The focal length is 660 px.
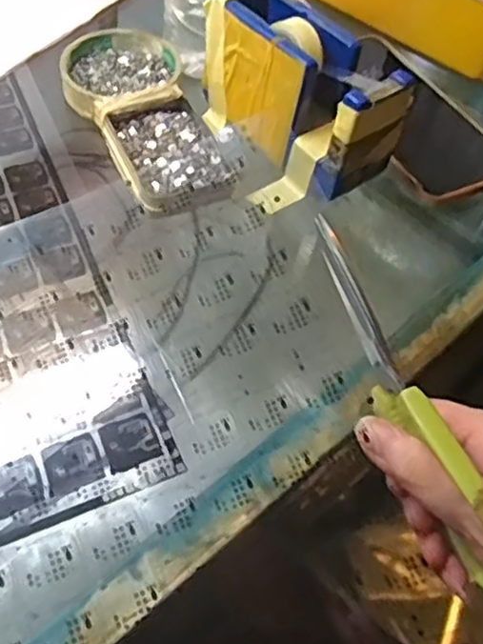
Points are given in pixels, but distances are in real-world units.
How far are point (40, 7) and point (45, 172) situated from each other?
21.7 centimetres

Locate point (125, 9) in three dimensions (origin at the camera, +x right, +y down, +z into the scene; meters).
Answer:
(-0.098, -0.265, 0.525)

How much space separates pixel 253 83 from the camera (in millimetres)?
399

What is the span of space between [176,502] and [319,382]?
81 mm

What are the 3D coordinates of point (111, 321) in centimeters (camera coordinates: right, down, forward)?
(-6.8, 0.0, 34.3)

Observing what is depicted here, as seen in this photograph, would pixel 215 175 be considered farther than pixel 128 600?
Yes

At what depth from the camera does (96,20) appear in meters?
0.512

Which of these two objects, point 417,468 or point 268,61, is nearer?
point 417,468

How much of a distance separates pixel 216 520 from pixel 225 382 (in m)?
0.059

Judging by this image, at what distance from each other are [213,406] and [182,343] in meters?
0.032

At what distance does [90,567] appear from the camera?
0.906 feet

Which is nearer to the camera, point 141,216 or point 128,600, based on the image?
point 128,600

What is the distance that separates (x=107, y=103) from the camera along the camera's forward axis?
415 millimetres

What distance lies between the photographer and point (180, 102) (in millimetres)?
434

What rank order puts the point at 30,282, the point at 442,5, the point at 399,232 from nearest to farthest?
1. the point at 30,282
2. the point at 442,5
3. the point at 399,232

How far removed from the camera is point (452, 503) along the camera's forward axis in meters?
0.281

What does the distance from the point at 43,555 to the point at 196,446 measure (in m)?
0.078

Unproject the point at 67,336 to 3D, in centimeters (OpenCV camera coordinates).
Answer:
(-9.0, 0.8, 33.6)

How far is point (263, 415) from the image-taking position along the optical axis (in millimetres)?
307

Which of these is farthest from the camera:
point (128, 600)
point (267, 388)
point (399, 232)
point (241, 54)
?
point (399, 232)

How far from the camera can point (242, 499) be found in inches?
11.92

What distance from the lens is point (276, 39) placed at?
372 mm
